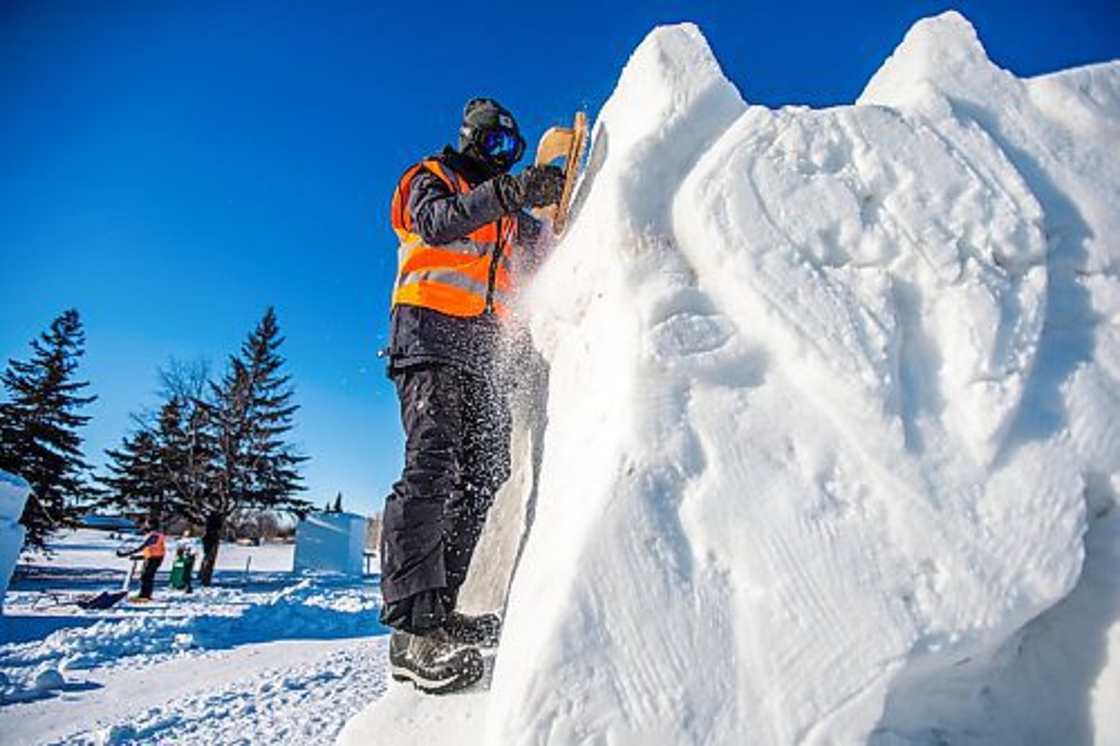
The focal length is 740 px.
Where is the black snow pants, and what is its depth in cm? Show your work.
Location: (442, 478)
Opposite edges: (420, 592), (464, 370)
Size in the image = √((464 − 420)² + (592 − 370)²) = 226 px
Real size ≈ 69.0 cm
Distance from the camera = focal length × real size / size in the image = 740 × 69.0 / 226 = 225.9 cm
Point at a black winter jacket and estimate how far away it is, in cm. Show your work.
Location: (440, 229)
Opposite edges: (437, 361), (469, 157)
Size in the image = √((469 − 437)² + (361 − 157)²) = 206 px
Real size ≈ 65.5 cm
Distance from the camera = focal length × real size / size in the image = 740 × 65.5 / 206 = 235.3 cm
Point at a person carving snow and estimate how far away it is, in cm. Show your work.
Location: (453, 386)
Opposite edges: (426, 691), (480, 99)
Size in the image = √((480 − 426)² + (691 − 99)²) = 594 px
Real size ≈ 187.0 cm
Distance from the camera = focal length × real size / size in the image = 740 × 187.0 / 594 = 233.0 cm
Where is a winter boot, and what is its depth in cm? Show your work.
Location: (433, 661)
Opposite edges: (390, 650), (480, 673)
Size in the image = √((480 − 390)² + (673 − 650)²) = 93 px
Real size ≈ 25.7 cm
Distance from the camera = focal length × real size / size in the image = 740 × 25.7 / 93 = 204.5 cm
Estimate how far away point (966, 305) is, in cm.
163.6
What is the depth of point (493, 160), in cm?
271.3
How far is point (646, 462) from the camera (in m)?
1.54
